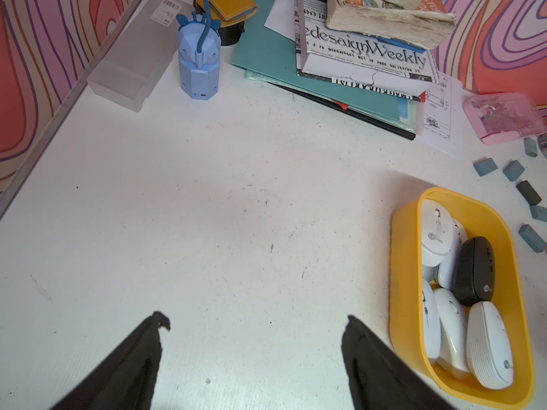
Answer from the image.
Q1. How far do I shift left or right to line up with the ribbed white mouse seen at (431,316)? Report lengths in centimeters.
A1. 24.6cm to the right.

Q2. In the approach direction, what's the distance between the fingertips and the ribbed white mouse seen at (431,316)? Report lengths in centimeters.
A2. 14.9cm.

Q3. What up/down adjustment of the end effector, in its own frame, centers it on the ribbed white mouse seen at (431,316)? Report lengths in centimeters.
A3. 18.3cm down.

